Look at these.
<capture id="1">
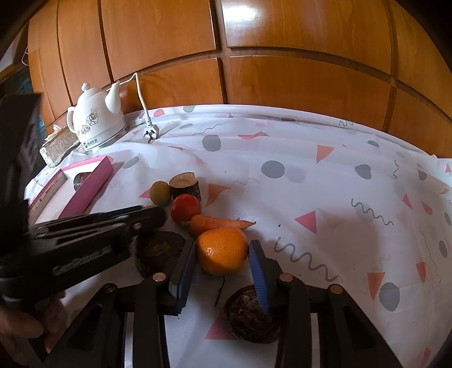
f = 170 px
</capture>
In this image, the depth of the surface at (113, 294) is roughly 0.060 m.
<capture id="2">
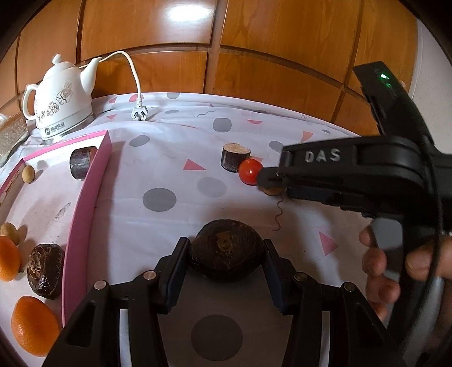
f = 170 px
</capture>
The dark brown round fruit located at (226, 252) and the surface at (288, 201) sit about 0.107 m from each other.
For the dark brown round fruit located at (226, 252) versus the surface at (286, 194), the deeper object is the surface at (286, 194).
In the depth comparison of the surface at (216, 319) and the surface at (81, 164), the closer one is the surface at (216, 319).
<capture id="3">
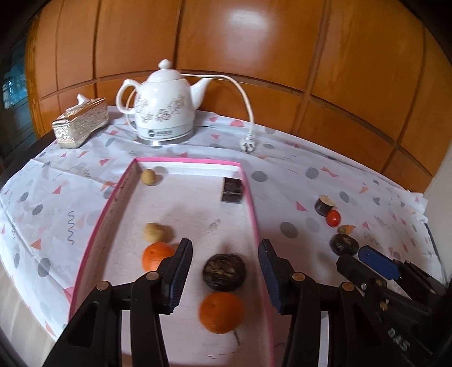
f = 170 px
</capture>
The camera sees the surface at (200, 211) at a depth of 0.236 m.
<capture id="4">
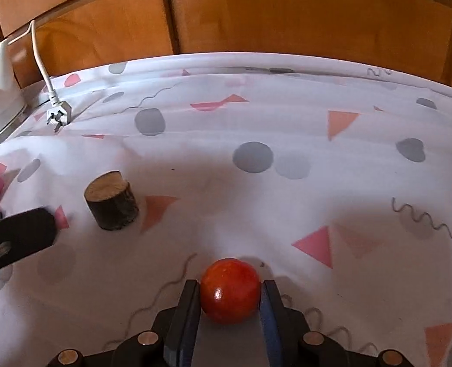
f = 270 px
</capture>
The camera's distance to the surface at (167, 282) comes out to 0.132 m.
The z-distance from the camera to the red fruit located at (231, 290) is 0.106 m.
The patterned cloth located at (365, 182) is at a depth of 0.175 m.
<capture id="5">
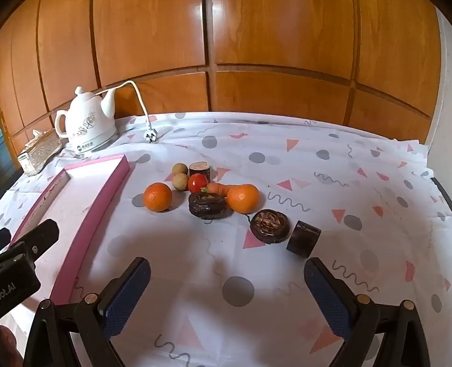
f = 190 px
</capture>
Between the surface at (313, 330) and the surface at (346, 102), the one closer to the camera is the surface at (313, 330).
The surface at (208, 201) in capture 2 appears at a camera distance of 0.157 m.
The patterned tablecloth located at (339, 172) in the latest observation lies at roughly 0.312 m from the camera.
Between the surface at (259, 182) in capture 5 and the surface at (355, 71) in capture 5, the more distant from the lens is the surface at (355, 71) in capture 5.
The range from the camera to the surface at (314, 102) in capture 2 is 0.389 m.
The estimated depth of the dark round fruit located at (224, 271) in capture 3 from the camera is 0.156 m.
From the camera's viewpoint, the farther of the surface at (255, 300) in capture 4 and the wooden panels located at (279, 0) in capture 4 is the wooden panels located at (279, 0) in capture 4.
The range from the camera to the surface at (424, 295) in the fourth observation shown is 0.110 m.
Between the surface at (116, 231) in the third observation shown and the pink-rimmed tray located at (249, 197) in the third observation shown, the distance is 0.182 m.
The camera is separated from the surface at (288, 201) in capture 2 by 0.179 m.
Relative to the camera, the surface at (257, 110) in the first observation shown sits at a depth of 0.322 m.
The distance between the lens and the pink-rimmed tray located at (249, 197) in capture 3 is 0.229 m.
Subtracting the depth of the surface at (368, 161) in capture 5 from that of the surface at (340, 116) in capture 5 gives 0.111 m.
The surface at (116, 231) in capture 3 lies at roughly 0.189 m from the camera.
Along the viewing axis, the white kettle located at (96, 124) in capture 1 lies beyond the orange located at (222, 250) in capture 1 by 0.206 m.
